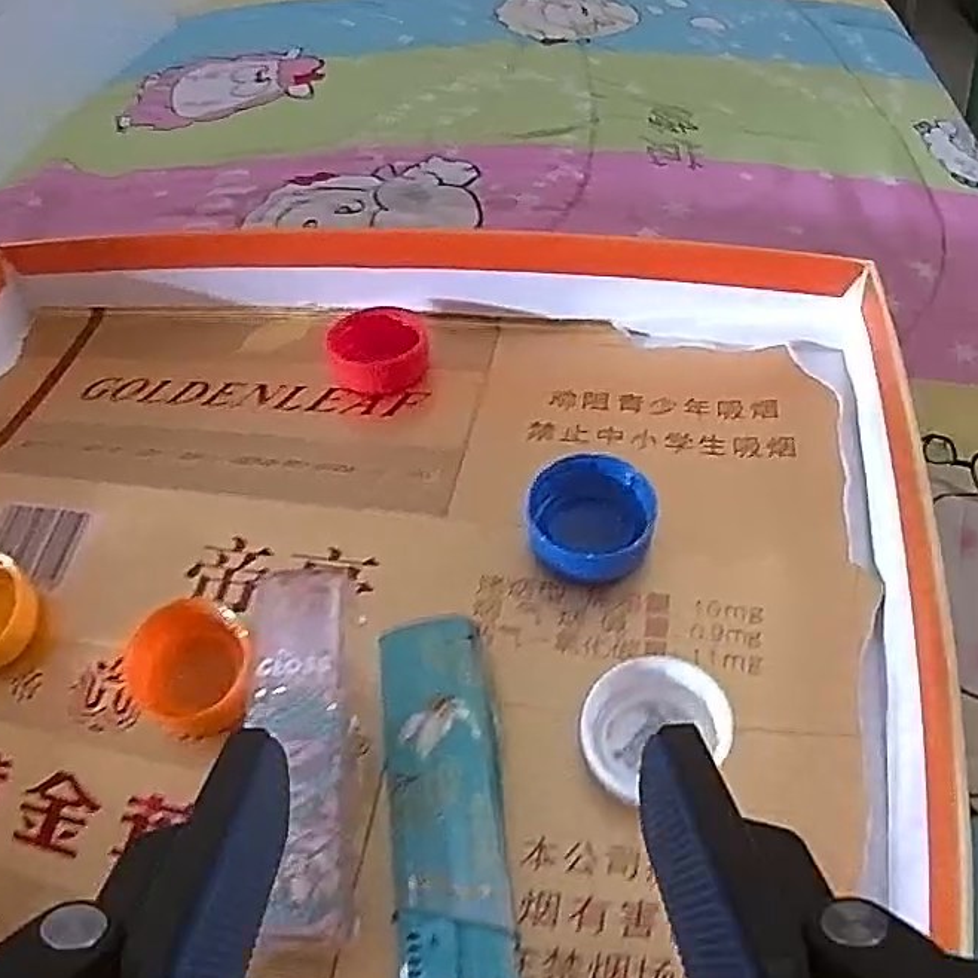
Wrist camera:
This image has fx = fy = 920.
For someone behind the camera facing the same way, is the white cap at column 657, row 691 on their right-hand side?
Yes.
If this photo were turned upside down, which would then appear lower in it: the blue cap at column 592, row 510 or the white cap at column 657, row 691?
The blue cap.
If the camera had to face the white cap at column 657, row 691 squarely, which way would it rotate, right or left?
Right.
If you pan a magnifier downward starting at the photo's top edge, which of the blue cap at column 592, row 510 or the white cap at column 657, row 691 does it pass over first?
The blue cap.
